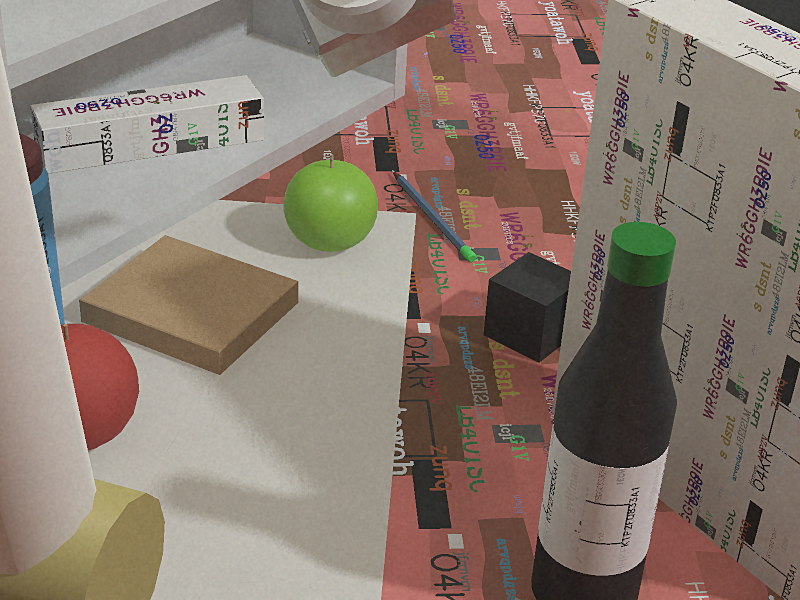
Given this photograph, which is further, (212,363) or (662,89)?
(212,363)

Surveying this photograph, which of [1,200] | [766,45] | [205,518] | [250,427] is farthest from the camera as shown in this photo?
[250,427]

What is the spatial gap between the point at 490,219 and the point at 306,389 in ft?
0.858

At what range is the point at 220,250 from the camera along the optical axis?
3.466 feet

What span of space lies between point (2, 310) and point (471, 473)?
0.465 meters

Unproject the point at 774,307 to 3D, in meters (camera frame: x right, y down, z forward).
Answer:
(0.193, 0.004, 0.723)

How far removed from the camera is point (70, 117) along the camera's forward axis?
110.1 cm

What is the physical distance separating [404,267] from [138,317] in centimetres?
21.0

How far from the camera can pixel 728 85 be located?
702mm

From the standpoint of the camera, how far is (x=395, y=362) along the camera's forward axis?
3.122ft

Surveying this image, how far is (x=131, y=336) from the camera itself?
0.954 m

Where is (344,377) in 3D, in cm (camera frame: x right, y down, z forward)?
(-3.7, 5.2, 93.5)

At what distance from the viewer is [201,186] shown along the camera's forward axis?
3.612 ft

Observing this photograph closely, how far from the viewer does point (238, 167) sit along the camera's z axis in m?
1.128

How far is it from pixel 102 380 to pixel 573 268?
288mm

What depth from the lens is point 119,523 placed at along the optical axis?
0.531 m

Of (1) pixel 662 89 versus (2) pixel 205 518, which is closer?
(1) pixel 662 89
